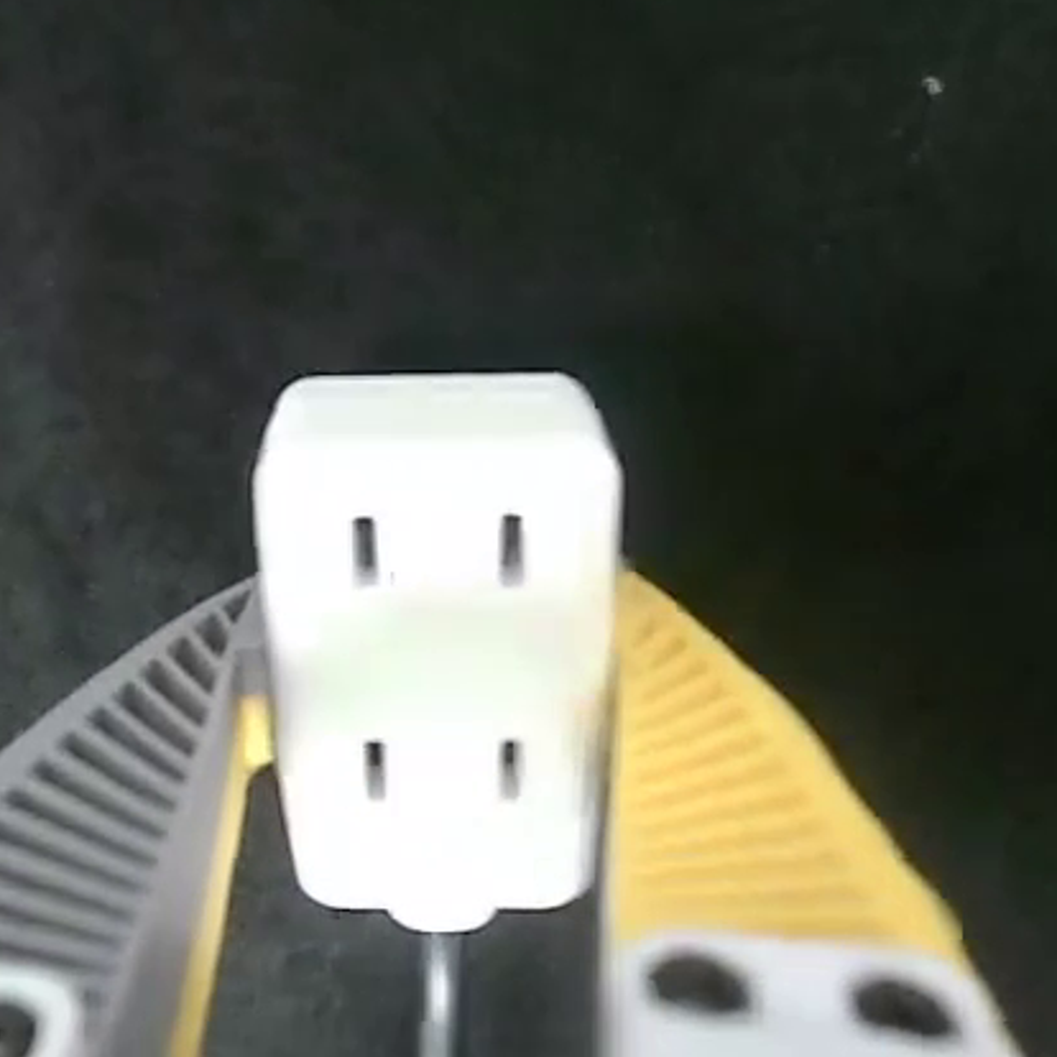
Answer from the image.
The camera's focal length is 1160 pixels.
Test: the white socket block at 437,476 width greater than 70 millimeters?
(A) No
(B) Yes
A
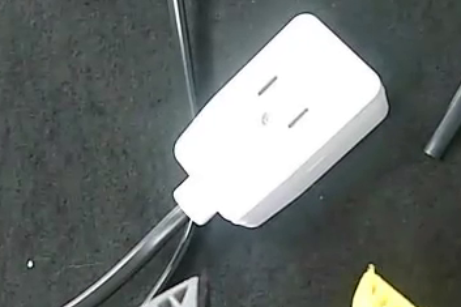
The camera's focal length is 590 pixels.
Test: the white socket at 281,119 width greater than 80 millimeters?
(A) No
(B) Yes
A
